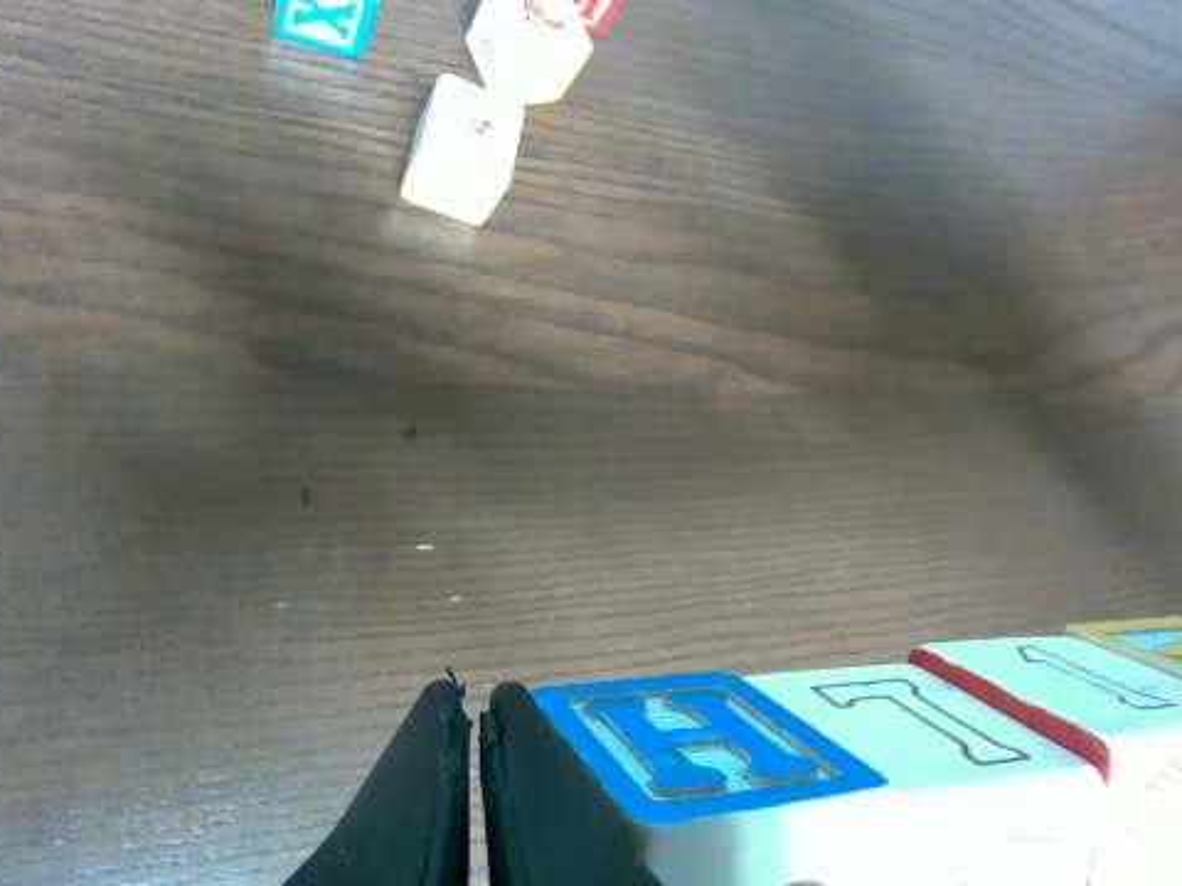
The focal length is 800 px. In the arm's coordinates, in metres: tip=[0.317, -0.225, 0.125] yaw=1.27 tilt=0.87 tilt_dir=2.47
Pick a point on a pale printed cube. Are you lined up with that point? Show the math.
Pale printed cube: at (471, 119)
Going straight down, the gripper lands at: (273, 723)
Offset right in the picture ≈ 0.038 m
Offset up in the picture ≈ 0.177 m
Picture right, in the arm's axes = (cos(yaw), sin(yaw)) = (cos(1.27), sin(1.27)) = (0.296, 0.955)
Picture up, in the arm's axes = (-sin(yaw), cos(yaw)) = (-0.955, 0.296)
Move = offset right × picture right + offset up × picture up = 0.038 × (0.296, 0.955) + 0.177 × (-0.955, 0.296) = (-0.158, 0.089) m
Target = tip + move = (0.317, -0.225) + (-0.158, 0.089) = (0.159, -0.136) m
Length of the move = √((-0.158)² + 0.089²) = 0.181 m
Lined up (within 0.02 m)? 0.181 ≥ 0.02, so no
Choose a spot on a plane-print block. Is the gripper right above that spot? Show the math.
Plane-print block: at (1161, 734)
Going straight down, the gripper lands at: (273, 723)
Offset right in the picture ≈ 0.082 m
Offset up in the picture ≈ 0.000 m
Picture right, in the arm's axes = (cos(yaw), sin(yaw)) = (cos(1.27), sin(1.27)) = (0.296, 0.955)
Picture up, in the arm's axes = (-sin(yaw), cos(yaw)) = (-0.955, 0.296)
Move = offset right × picture right + offset up × picture up = 0.082 × (0.296, 0.955) + 0.000 × (-0.955, 0.296) = (0.024, 0.078) m
Target = tip + move = (0.317, -0.225) + (0.024, 0.078) = (0.341, -0.147) m
Length of the move = √(0.024² + 0.078²) = 0.082 m
Lined up (within 0.02 m)? 0.082 ≥ 0.02, so no
